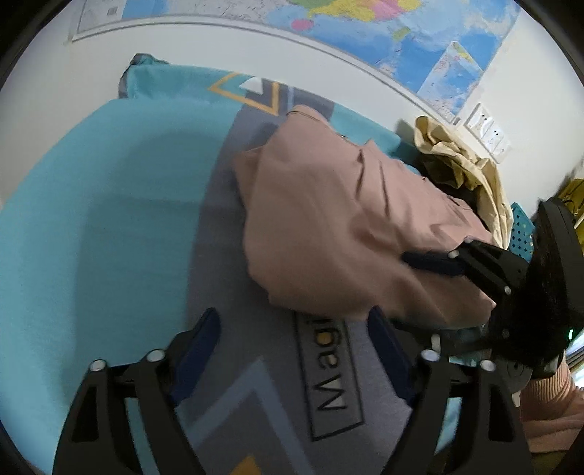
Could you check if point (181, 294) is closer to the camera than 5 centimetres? no
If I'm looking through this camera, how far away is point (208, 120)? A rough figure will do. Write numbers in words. twenty-five centimetres
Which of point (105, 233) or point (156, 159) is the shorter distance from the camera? point (105, 233)
